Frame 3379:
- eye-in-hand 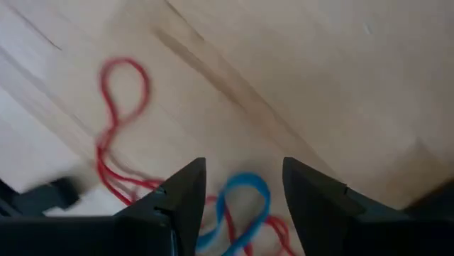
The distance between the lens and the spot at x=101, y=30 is 141 millimeters.
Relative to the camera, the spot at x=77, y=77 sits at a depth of 152 millimeters.
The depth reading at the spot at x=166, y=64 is 141 millimeters.
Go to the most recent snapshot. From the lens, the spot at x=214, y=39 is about 132 millimeters away.
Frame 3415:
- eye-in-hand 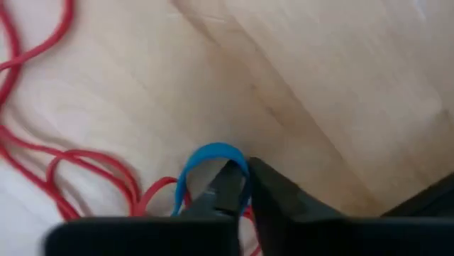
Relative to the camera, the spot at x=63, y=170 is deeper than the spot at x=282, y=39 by 26 millimeters.
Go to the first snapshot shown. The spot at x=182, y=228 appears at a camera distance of 49 millimeters.
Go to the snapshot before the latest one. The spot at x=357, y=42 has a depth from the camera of 121 millimeters.
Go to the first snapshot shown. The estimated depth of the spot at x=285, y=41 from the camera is 127 millimeters.
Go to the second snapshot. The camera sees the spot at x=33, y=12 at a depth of 96 millimeters.
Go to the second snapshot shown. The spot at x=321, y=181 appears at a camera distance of 113 millimeters.
